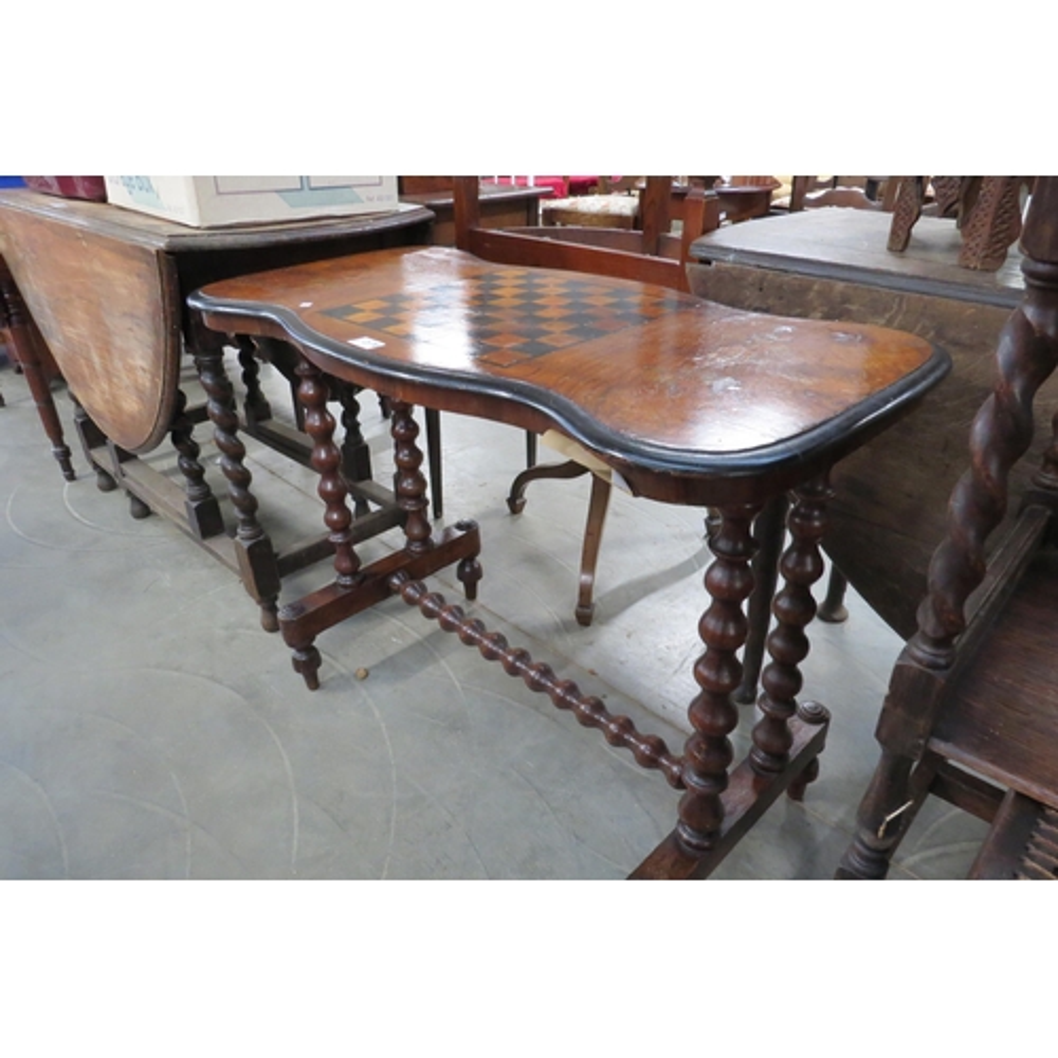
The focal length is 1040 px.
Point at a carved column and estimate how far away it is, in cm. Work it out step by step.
Location: (716, 682)
Edge pixels: (695, 851), (737, 508)
Span in pixels = sqrt((737 - 695)**2 + (851 - 508)**2) = 346 px
True span ~ 41.6 cm
Distance = focal length * true span / span in pixels = 1040 * 41.6 / 346 = 125.0 cm
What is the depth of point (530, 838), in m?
1.538
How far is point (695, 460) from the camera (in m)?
1.005
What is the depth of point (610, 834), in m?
1.545
